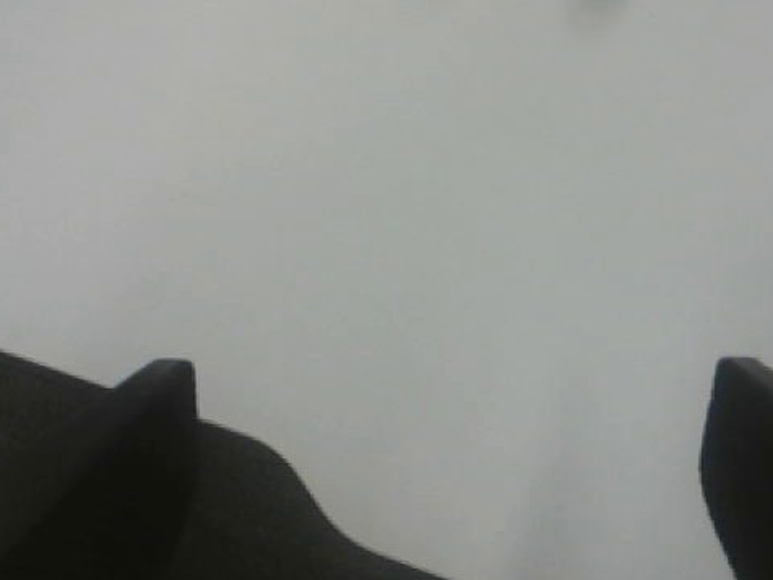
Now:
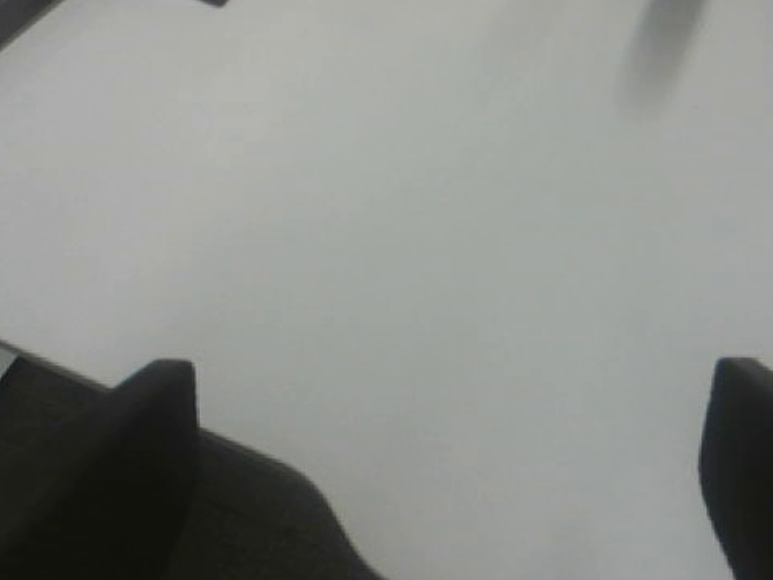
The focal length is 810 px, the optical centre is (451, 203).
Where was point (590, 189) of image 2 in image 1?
[541, 115]
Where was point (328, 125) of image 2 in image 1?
[257, 65]
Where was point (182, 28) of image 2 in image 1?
out of view
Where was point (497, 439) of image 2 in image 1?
[458, 392]
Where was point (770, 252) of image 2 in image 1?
[730, 169]
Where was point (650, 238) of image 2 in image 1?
[606, 164]
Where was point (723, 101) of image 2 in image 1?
[679, 3]
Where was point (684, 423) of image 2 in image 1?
[646, 358]
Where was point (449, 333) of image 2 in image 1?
[402, 286]
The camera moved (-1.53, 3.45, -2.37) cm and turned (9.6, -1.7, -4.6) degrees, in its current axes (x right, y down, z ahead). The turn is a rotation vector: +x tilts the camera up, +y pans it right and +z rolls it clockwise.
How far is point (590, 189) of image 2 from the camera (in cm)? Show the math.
In image 1: (541, 115)
Lens distortion: small
Without the rotation = (541, 115) rotated by (-9.6, 1.7, 4.6) degrees = (566, 259)
Shift in y = 259 - 189 = 70 px
Pixels from centre = 259 - 203 = 56 px
Depth = (focal length · move down - pixels from centre · move ahead) / shift = (810 · 3.45 - 56 · (-2.37)) / 70 = (2794.5 - (-132.72)) / 70 = 2927.22 / 70 = 41.8 cm
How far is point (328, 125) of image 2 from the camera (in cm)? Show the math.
In image 1: (257, 65)
Lens distortion: small
Without the rotation = (257, 65) rotated by (-9.6, 1.7, 4.6) degrees = (291, 189)
Shift in y = 189 - 125 = 64 px
Pixels from centre = 189 - 203 = -14 px
Depth = (focal length · move down - pixels from centre · move ahead) / shift = (810 · 3.45 - (-14) · (-2.37)) / 64 = (2794.5 - 33.18) / 64 = 2761.32 / 64 = 43.1 cm
